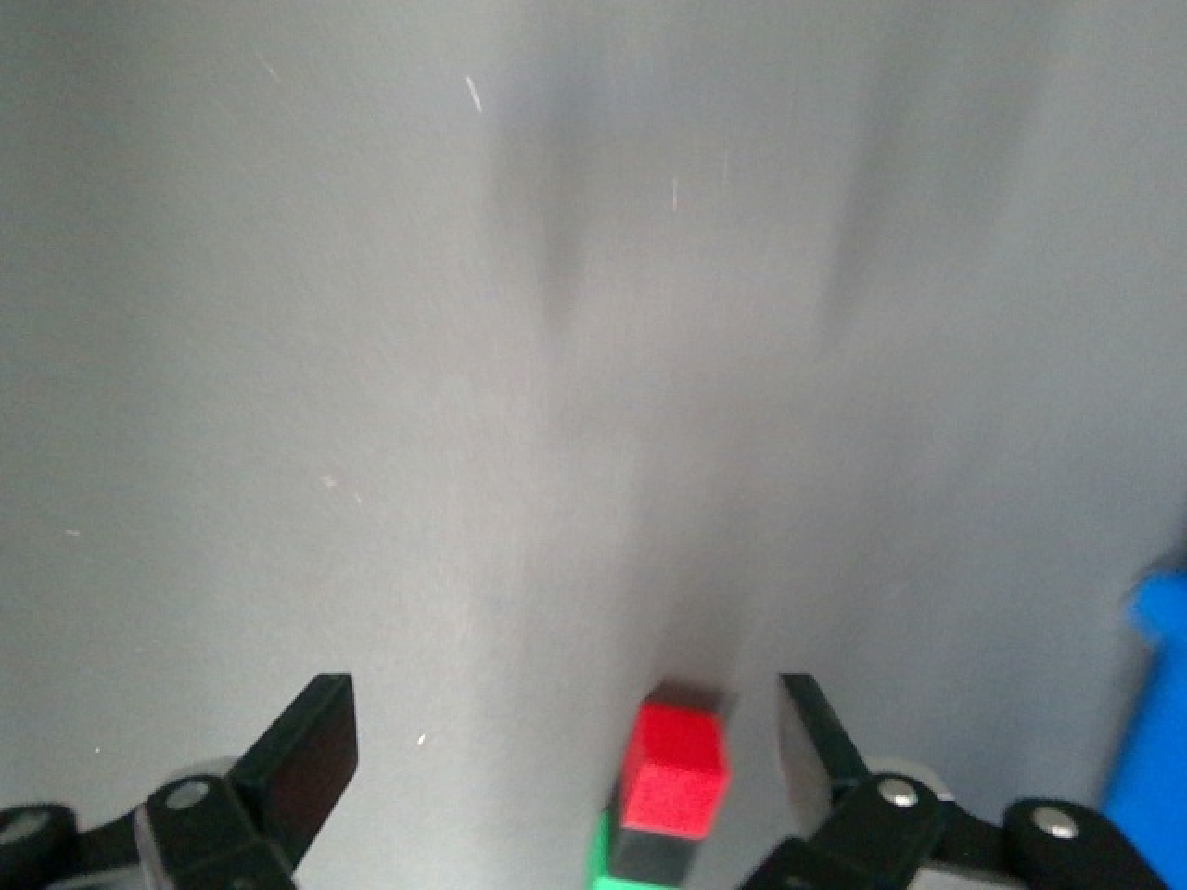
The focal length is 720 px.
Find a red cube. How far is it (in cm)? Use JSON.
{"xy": [674, 779], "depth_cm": 28.6}
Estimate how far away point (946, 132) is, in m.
0.231
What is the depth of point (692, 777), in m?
0.285
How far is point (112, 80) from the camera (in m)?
0.228
